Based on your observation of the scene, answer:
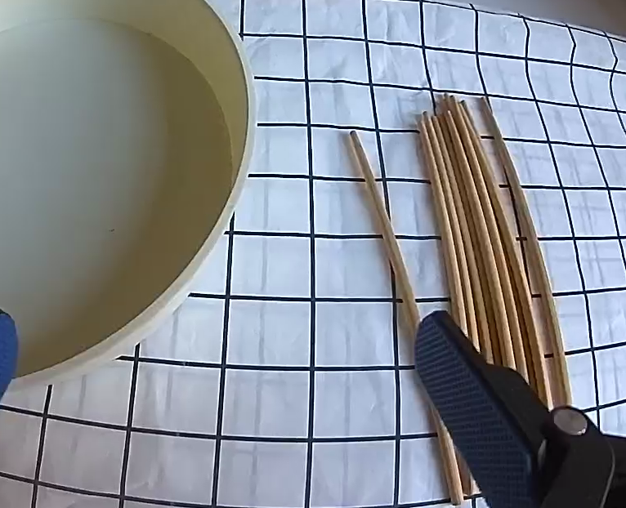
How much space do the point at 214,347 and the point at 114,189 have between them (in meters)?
0.104

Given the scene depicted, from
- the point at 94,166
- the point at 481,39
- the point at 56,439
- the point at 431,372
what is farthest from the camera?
the point at 481,39

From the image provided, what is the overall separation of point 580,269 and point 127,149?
1.001 ft

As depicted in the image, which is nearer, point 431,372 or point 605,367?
point 431,372

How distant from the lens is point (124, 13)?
11.68 inches

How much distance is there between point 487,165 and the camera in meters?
0.321

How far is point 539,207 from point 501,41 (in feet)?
0.461

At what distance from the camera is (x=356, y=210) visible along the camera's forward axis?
0.303m

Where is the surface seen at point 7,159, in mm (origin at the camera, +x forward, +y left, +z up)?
(256, 182, 53)

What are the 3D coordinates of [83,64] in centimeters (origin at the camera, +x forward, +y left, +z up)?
(28.8, 15.0, 12.4)

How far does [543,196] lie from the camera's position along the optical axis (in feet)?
1.075

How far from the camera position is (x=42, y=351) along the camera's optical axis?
222 mm

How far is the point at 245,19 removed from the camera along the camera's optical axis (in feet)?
1.115

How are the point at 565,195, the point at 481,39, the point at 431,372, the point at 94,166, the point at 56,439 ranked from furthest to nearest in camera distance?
the point at 481,39 > the point at 565,195 > the point at 94,166 > the point at 56,439 > the point at 431,372

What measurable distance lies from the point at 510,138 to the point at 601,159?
88mm

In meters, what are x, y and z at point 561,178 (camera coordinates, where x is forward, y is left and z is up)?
(0.336, -0.186, 0.048)

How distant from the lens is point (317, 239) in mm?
293

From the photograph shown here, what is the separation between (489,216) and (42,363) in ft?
0.885

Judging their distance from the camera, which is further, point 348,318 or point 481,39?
point 481,39

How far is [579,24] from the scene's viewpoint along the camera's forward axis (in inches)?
16.39

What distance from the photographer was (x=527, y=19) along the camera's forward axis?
0.358m

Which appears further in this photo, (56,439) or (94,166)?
(94,166)

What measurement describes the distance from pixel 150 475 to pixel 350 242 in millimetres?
171
